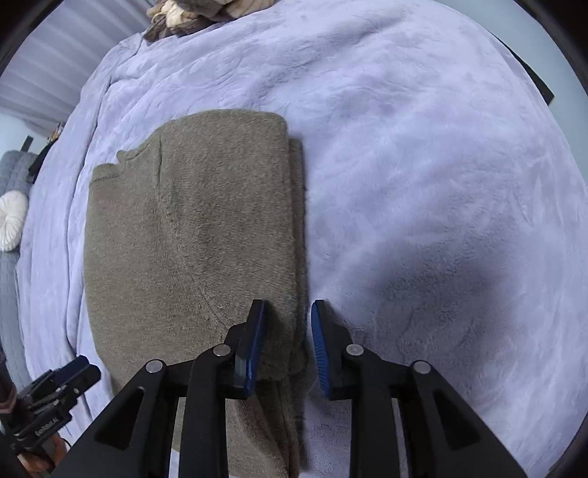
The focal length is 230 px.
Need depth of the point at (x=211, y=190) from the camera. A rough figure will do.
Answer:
13 centimetres.
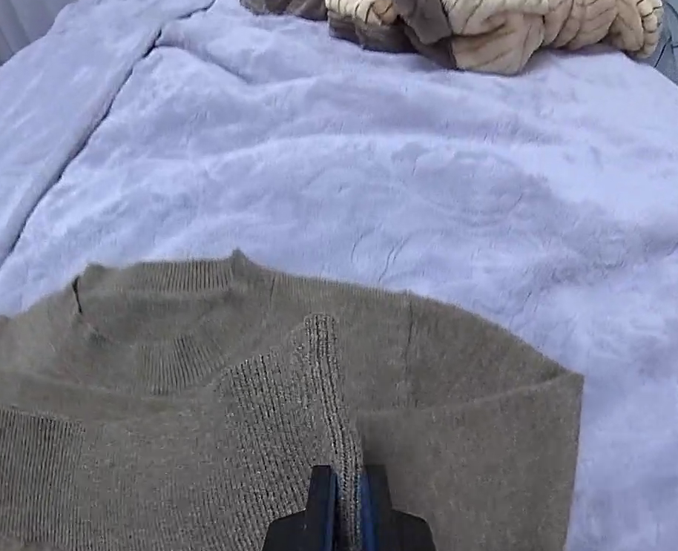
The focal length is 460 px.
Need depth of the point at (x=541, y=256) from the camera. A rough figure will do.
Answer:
25 centimetres.
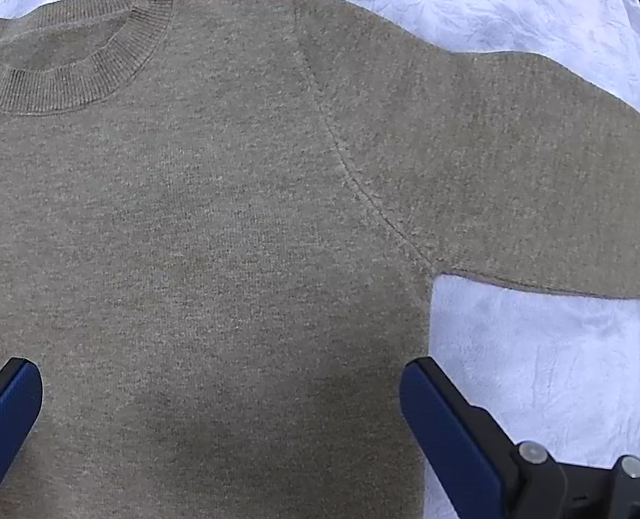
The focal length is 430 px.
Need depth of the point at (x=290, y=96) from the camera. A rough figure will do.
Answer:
25 centimetres.
